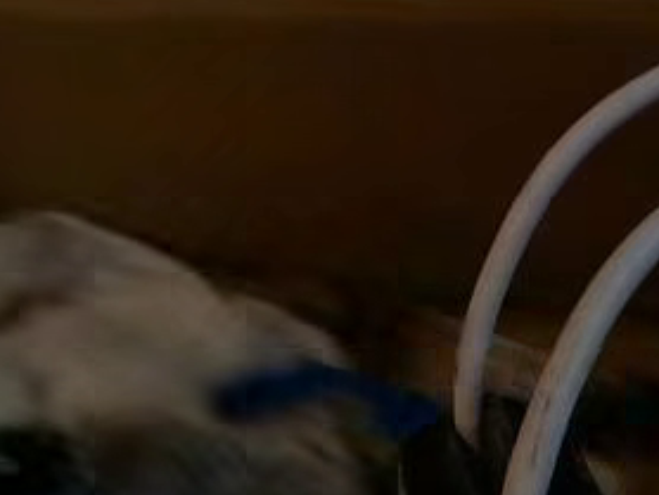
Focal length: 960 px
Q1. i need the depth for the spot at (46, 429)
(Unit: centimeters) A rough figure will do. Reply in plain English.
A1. Measured from the camera, the spot at (46, 429) is 33 centimeters away.

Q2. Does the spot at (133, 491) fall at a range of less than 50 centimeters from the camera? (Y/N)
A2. Y.

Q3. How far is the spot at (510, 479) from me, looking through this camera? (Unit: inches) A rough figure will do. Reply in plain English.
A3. Seen from the camera, the spot at (510, 479) lies at a depth of 3 inches.

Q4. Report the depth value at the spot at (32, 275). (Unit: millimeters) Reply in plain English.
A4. The spot at (32, 275) appears at a camera distance of 407 millimeters.

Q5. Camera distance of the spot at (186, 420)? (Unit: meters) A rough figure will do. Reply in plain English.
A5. The spot at (186, 420) appears at a camera distance of 0.32 meters.

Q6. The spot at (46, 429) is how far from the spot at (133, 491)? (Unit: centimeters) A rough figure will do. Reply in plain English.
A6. The distance from the spot at (133, 491) to the spot at (46, 429) is 5 centimeters.

